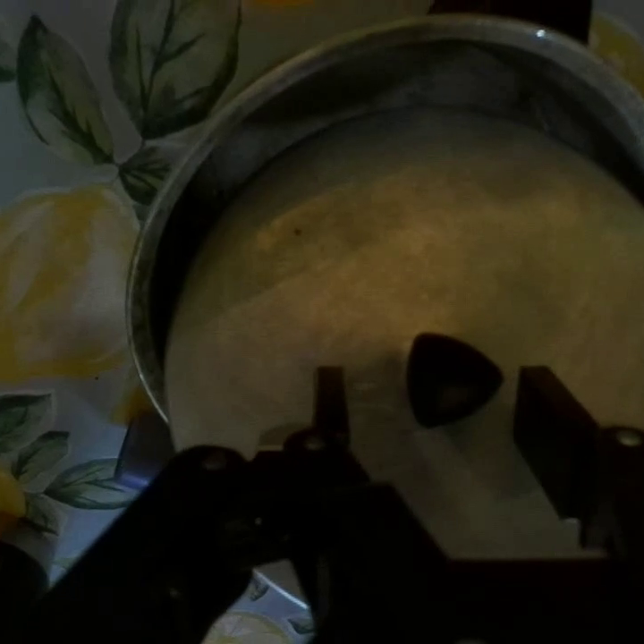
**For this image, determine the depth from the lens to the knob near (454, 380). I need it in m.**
Estimated at 0.161 m.

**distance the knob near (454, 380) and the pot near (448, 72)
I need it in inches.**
~3.2 in

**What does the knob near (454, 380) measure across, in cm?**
About 2.3 cm across.

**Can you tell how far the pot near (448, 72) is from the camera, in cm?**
Somewhere near 17.5 cm.

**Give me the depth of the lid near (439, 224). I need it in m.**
Depth: 0.171 m.

